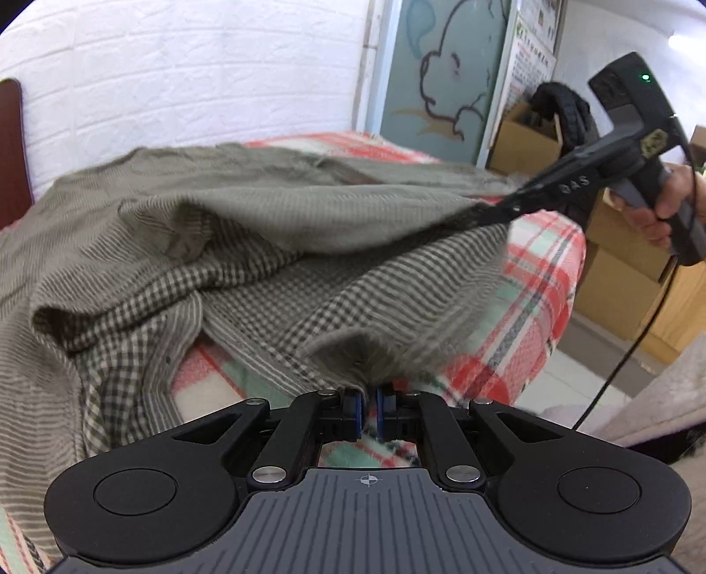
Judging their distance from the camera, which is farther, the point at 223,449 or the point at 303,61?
the point at 303,61

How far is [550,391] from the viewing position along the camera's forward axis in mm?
1090

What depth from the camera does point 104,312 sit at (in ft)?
0.513

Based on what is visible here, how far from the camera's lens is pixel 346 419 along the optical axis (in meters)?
0.094

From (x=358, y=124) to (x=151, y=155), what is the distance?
1.845 ft

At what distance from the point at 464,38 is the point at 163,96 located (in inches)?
39.06

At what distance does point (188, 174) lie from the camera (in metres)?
0.352

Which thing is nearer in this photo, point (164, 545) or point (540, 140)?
point (164, 545)

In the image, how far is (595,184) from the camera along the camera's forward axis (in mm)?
182

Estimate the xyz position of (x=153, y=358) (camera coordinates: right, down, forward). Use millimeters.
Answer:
(-114, 33, 150)

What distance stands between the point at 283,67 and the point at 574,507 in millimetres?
749

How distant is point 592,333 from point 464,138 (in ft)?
3.224

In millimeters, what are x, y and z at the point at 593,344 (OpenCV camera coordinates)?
(990, 201, 1158)

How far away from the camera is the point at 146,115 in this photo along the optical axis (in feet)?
1.288

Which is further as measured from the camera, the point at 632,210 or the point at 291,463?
the point at 632,210

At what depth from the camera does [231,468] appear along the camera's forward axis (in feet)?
0.206

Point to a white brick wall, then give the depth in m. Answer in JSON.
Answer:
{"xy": [176, 79], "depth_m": 0.398}

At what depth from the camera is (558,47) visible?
52.64 inches
